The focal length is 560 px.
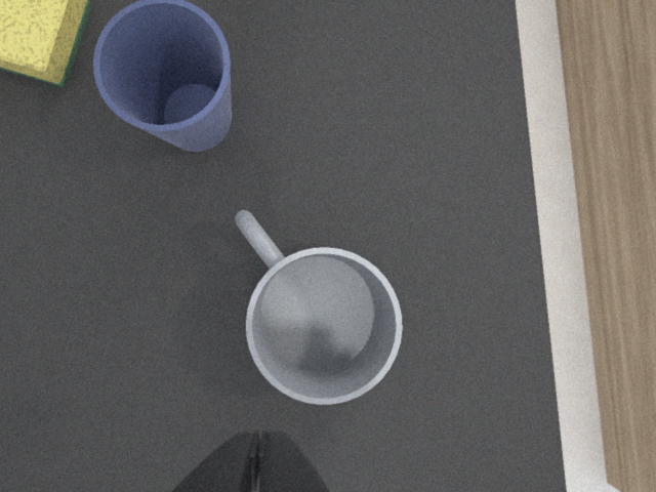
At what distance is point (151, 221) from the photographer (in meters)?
0.350

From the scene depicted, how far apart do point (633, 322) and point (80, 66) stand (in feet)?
2.795

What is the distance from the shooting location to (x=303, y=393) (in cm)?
28.0

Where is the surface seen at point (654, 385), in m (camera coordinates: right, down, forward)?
(0.479, 0.206, 0.841)

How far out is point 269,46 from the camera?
0.359 meters

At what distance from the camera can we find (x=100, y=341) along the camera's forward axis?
34.5 centimetres

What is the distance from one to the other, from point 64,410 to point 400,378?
21.3 centimetres

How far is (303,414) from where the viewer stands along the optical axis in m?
0.351

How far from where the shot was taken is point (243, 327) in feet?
1.152

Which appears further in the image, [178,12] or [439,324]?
[439,324]

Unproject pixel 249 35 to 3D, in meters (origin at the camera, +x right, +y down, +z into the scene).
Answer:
(-0.051, -0.137, 0.359)

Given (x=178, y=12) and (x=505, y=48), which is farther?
(x=505, y=48)

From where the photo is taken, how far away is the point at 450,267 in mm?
361

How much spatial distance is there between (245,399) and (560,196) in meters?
0.832

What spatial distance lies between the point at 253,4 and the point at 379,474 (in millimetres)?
312

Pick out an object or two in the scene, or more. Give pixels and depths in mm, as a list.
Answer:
- sponge [3,33]: 318 mm
- cup [167,72]: 327 mm
- mug [320,321]: 350 mm

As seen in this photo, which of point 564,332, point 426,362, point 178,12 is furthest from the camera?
point 564,332

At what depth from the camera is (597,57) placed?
0.912 meters
